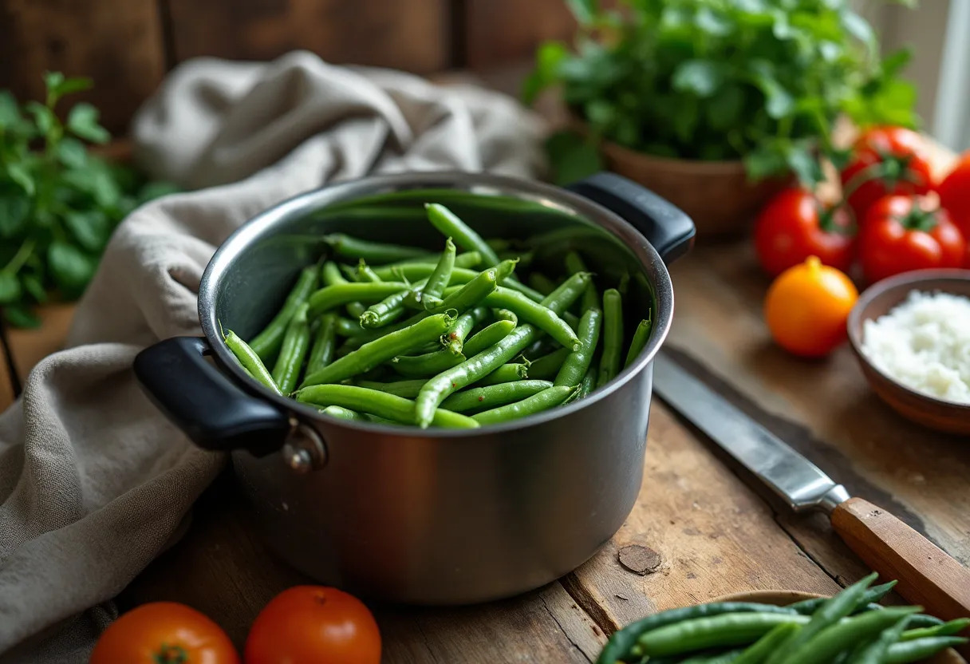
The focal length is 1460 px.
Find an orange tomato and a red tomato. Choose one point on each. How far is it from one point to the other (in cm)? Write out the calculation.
Orange tomato: at (809, 308), depth ≈ 77.0 cm
Red tomato: at (802, 233), depth ≈ 83.0 cm
Difference in the image plane ≈ 4.4 cm
Depth difference = 83.0 − 77.0 = 6.0 cm
Total distance = √(difference in the image plane² + depth difference²) = √(4.4² + 6.0²) = 7.4 cm
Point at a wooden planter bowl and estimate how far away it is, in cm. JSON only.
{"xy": [699, 188], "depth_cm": 85.8}
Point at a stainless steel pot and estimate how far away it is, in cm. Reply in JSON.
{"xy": [414, 472], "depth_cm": 58.5}
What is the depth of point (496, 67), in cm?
106.3
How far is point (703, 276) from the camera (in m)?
0.868
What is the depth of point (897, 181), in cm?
86.1
